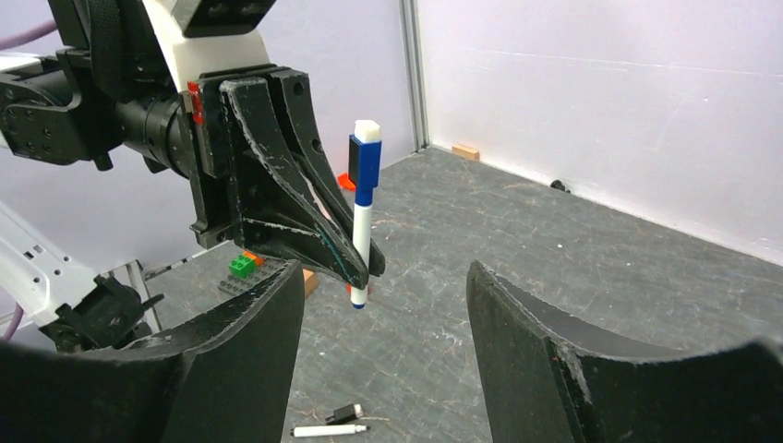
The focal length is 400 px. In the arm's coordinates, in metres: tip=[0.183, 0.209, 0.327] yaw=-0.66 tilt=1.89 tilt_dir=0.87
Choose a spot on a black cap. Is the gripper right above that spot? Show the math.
Black cap: pixel (346, 413)
Spot straight below the gripper: below the image
Gap right in the image ≈ -0.087 m
Gap up in the image ≈ 0.136 m
Image right, in the arm's axes = (cos(yaw), sin(yaw)) = (cos(-0.66), sin(-0.66)) = (0.790, -0.613)
Image up, in the arm's axes = (-sin(yaw), cos(yaw)) = (0.613, 0.790)
Move = gap right * image right + gap up * image up = -0.087 * (0.790, -0.613) + 0.136 * (0.613, 0.790) = (0.015, 0.161) m
New position = tip + move = (0.183, 0.209) + (0.015, 0.161) = (0.198, 0.370) m
Distance to move = sqrt(0.015^2 + 0.161^2) = 0.162 m
Lined up (within 0.02 m)? 0.162 >= 0.02, so no
